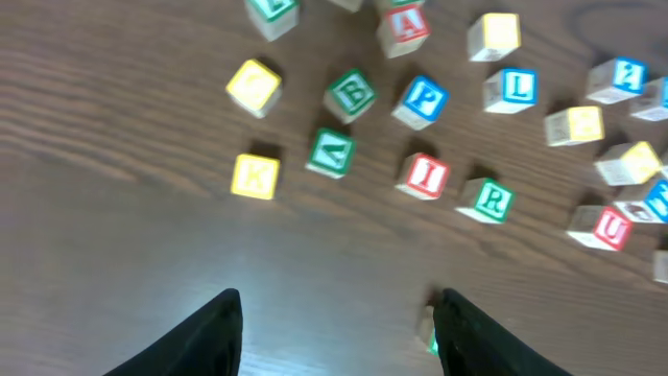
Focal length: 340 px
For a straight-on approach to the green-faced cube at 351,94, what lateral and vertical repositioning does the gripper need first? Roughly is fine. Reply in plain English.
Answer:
The move is 1 cm right and 2 cm up.
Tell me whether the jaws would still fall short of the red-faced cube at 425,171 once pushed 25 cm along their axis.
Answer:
No.
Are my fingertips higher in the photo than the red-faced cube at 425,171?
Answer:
No.
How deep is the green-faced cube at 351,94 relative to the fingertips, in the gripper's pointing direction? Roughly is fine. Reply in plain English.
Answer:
Something like 20 cm.
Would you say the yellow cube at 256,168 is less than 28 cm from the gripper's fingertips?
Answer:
Yes.
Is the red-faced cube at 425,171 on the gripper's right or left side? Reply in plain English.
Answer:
Right.
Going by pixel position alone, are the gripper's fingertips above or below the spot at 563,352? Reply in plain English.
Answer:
In the picture, the gripper's fingertips are above the spot at 563,352.
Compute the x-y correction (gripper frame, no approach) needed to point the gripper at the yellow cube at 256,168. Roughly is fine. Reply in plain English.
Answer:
The sideways and vertical offset from the gripper's axis to the yellow cube at 256,168 is 6 cm left and 3 cm down.
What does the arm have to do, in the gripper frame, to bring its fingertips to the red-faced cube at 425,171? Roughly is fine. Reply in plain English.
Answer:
The TCP reaches the red-faced cube at 425,171 after a tool-frame translation of 7 cm right, 4 cm down and 18 cm forward.
